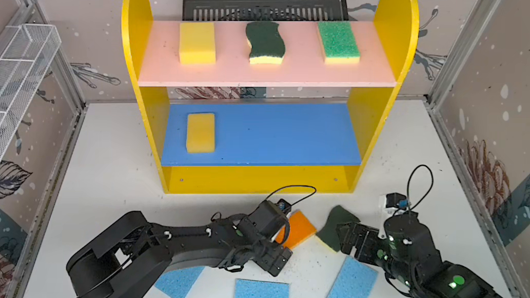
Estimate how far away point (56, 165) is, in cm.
113.8
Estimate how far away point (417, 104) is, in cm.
123.0
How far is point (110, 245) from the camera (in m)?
0.488
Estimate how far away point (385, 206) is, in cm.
73.9
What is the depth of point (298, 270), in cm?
87.7
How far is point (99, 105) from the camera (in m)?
1.256
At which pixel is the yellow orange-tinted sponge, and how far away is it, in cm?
(200, 126), 94.6 cm
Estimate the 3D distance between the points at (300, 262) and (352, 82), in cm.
45.1
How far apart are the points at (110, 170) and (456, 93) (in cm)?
108.6
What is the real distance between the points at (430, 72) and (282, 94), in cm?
47.6
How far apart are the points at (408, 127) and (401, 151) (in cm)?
9.3
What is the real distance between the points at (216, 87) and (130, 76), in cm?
57.2
